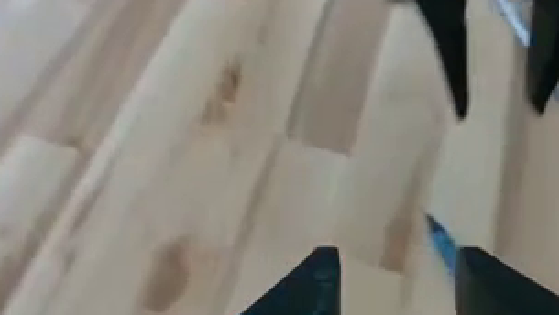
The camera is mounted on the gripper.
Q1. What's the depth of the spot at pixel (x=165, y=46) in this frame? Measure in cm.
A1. 38.3

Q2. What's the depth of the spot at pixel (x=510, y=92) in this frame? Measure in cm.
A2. 37.1

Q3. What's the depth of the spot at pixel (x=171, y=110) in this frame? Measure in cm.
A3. 35.5

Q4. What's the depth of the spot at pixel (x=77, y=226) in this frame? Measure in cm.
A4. 31.2

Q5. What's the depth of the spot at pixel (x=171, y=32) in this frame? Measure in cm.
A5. 39.0

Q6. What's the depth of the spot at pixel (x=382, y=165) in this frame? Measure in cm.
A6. 33.7

